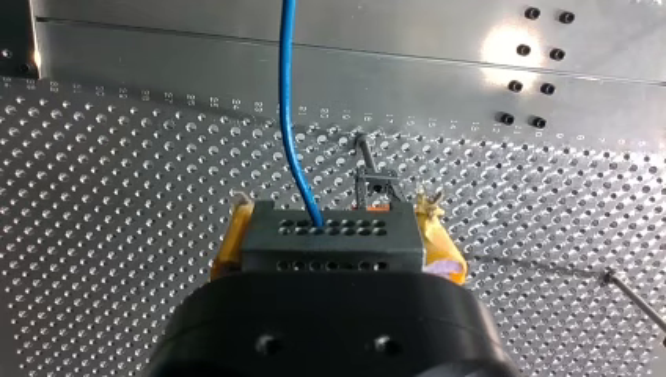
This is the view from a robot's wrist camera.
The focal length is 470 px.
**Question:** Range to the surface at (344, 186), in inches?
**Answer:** Approximately 19.0 inches.

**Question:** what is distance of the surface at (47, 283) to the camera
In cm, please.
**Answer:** Approximately 48.6 centimeters.

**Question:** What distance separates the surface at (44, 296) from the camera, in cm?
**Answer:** Approximately 49.0 centimeters.

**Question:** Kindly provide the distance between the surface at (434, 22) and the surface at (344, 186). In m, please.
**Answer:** Approximately 0.174 meters.

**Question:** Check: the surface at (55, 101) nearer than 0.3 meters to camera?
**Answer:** No.

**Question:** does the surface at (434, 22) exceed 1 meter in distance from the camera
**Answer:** No.

